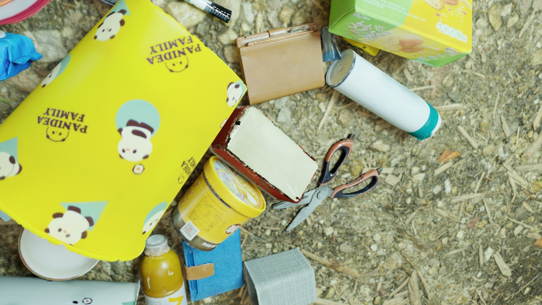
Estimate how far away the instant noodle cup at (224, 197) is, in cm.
61.9
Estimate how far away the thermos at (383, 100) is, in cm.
66.5
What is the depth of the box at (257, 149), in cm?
61.6
